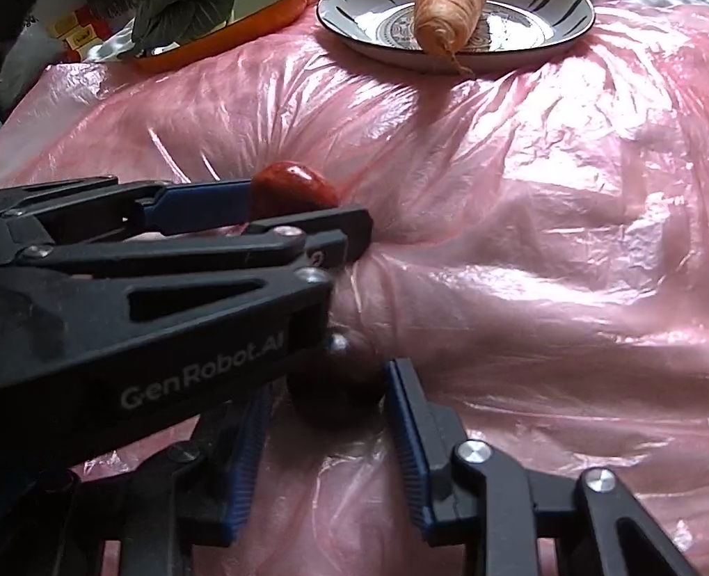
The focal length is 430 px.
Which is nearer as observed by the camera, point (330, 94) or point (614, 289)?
point (614, 289)

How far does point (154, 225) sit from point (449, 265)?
10.0cm

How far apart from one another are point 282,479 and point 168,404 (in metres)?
0.055

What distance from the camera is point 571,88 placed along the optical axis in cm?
16.4

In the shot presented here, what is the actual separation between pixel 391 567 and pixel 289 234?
85 mm

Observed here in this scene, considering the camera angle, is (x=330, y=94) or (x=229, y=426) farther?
(x=330, y=94)

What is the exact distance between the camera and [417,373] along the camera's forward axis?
4.51 inches

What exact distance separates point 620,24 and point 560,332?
233mm

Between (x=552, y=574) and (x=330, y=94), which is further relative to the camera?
(x=330, y=94)

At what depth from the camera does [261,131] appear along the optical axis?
184mm

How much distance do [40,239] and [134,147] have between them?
0.135 m

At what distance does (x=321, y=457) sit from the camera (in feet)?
0.357

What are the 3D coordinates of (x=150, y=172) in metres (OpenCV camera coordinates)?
(-0.095, -0.054, 0.180)

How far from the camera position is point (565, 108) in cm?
15.7

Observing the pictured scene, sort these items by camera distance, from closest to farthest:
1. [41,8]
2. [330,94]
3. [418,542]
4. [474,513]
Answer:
1. [474,513]
2. [418,542]
3. [330,94]
4. [41,8]

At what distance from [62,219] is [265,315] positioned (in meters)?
0.085

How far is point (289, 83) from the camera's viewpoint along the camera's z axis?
20.6 cm

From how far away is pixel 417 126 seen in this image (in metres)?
0.170

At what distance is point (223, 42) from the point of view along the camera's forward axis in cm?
25.8

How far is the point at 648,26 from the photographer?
0.192m

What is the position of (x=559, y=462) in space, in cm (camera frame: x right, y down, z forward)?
(5.1, 4.4, 9.1)

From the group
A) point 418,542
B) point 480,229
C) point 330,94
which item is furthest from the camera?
point 330,94

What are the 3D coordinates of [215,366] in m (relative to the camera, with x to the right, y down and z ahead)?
(-0.023, 0.013, 0.068)
